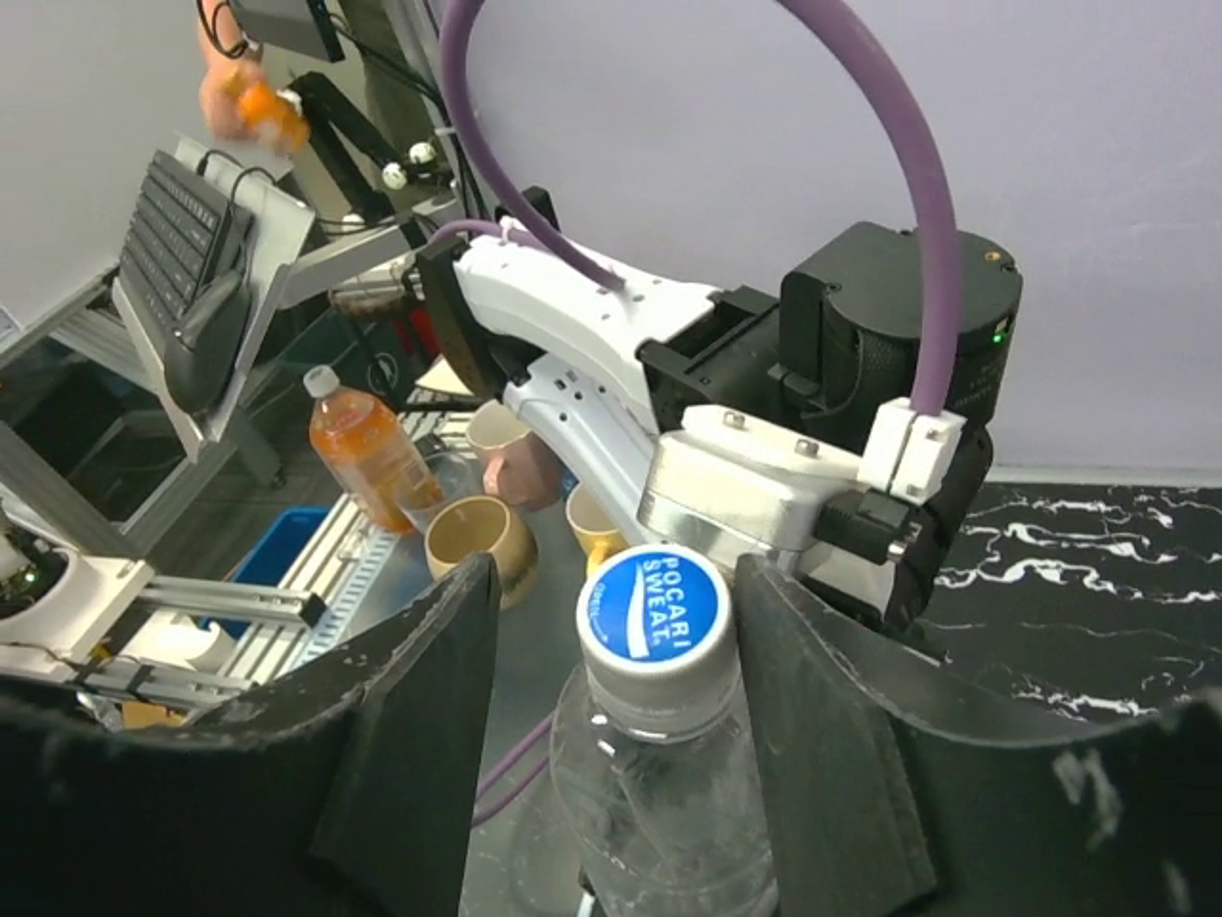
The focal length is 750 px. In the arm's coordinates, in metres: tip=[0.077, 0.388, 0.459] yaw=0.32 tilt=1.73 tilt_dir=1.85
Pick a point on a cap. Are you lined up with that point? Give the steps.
Cap: at (655, 631)
Going straight down, the gripper lands at: (609, 564)
Offset right in the picture: about 0.008 m
Offset up in the picture: about -0.020 m
Picture right, in the arm's axes = (cos(yaw), sin(yaw)) = (cos(0.32), sin(0.32)) = (0.949, 0.315)
Picture up, in the arm's axes = (-sin(yaw), cos(yaw)) = (-0.315, 0.949)
Move = offset right * picture right + offset up * picture up = 0.008 * (0.949, 0.315) + (-0.020) * (-0.315, 0.949) = (0.014, -0.016) m
Goal = tip + move = (0.077, 0.388) + (0.014, -0.016) = (0.091, 0.372) m
Distance to move = sqrt(0.014^2 + (-0.016)^2) = 0.021 m
Lined up (within 0.02 m)? 0.021 >= 0.02, so no
